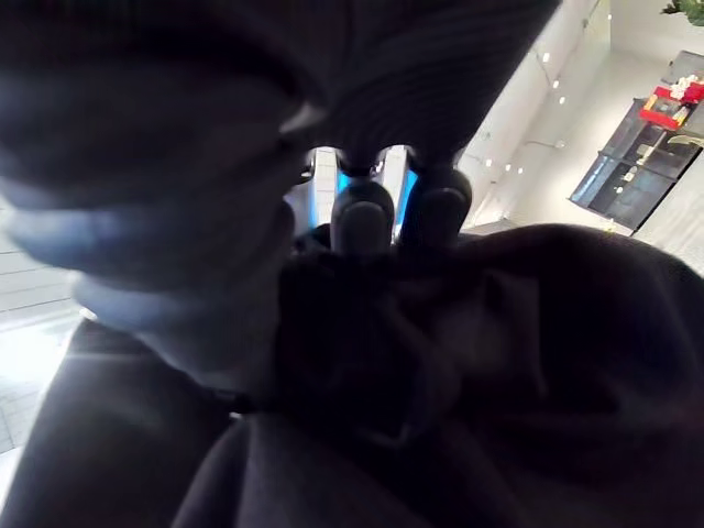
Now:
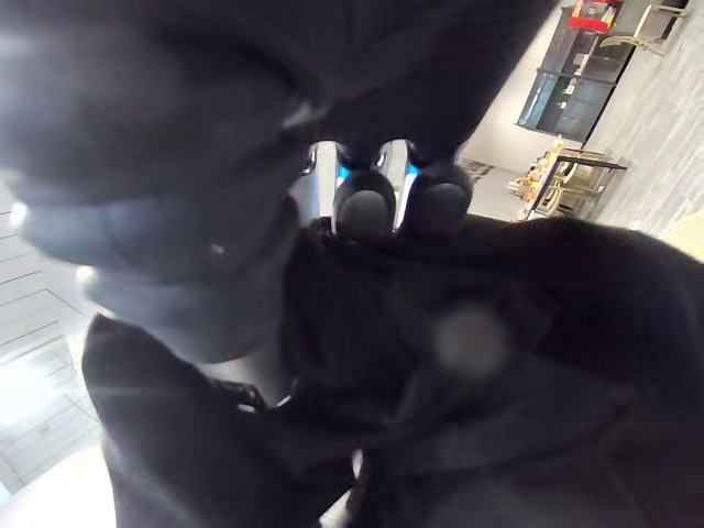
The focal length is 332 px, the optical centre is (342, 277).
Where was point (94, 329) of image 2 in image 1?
on the gripper
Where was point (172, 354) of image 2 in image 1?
on the gripper
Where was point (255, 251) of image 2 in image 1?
on the gripper
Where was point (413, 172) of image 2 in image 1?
on the gripper
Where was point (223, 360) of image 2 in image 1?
on the gripper
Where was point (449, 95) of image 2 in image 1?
on the gripper
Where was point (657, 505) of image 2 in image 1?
out of view
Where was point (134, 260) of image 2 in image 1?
on the gripper
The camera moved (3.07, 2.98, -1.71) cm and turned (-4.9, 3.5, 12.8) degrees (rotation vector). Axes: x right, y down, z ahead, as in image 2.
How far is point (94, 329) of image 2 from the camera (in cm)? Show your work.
In image 1: it moves with the camera, so can't triangulate
Estimated depth ≈ 6.8 cm
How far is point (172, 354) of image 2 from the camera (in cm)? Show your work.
In image 1: it moves with the camera, so can't triangulate
Estimated depth ≈ 7.1 cm
